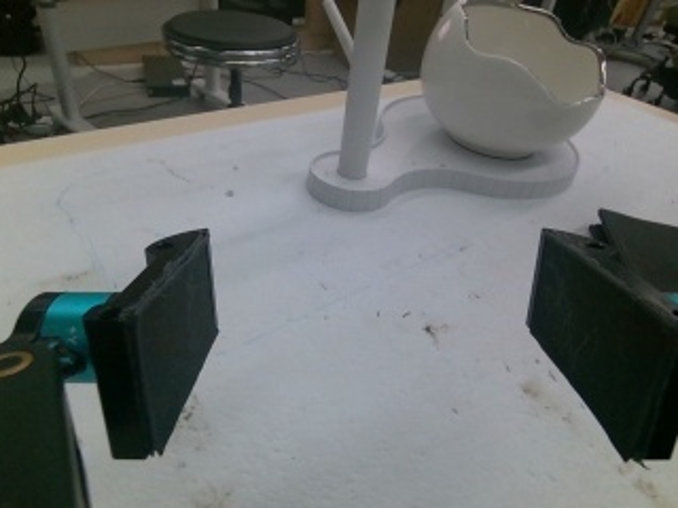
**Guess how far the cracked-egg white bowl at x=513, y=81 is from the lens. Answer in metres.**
Estimated at 0.298 metres.

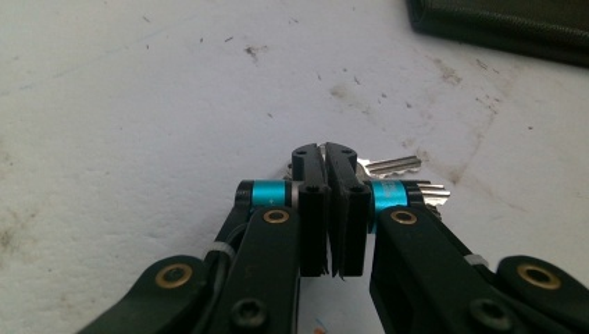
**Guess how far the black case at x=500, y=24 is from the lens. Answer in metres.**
Estimated at 0.189 metres.

